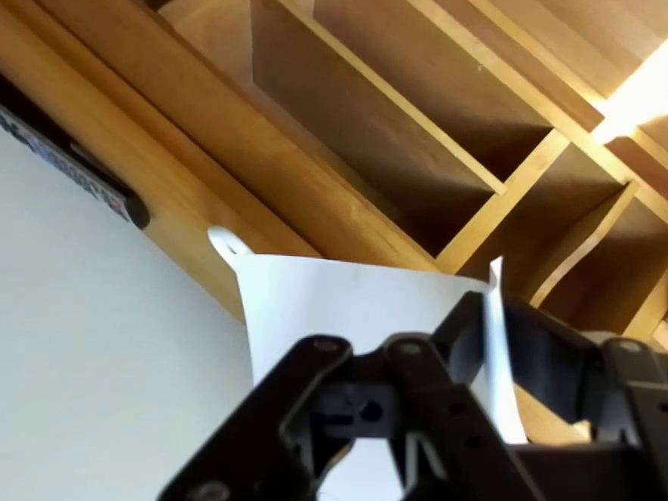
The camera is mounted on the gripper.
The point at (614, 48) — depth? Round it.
Maybe 20 in.
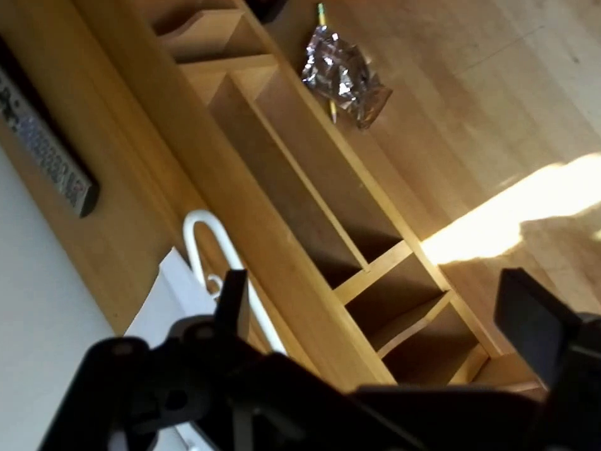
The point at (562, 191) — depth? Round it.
Maybe 22 in.
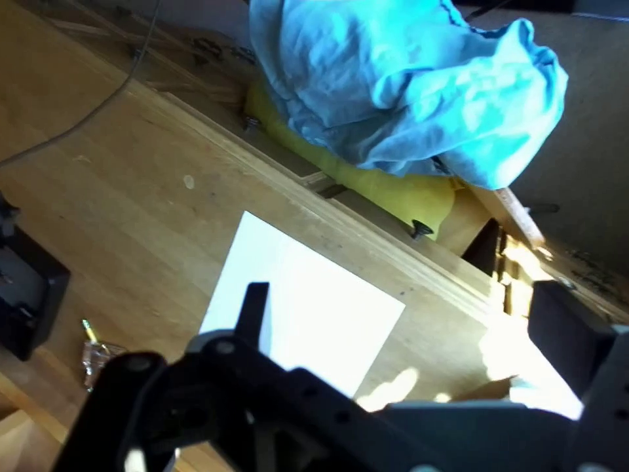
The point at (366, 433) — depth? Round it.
Maybe 3 in.
